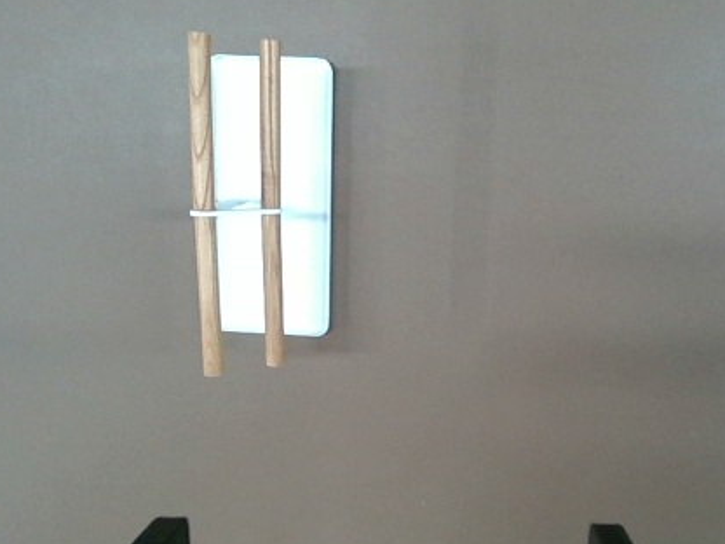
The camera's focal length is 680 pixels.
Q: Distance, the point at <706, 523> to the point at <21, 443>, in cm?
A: About 67.3 cm, straight-line.
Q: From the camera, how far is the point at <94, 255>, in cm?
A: 64.9 cm from the camera.
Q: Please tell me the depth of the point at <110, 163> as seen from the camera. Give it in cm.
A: 63.2 cm.
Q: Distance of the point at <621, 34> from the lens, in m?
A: Close to 0.547 m.
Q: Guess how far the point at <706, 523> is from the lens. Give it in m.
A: 0.601 m or so.
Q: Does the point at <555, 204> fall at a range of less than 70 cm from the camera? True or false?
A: True.
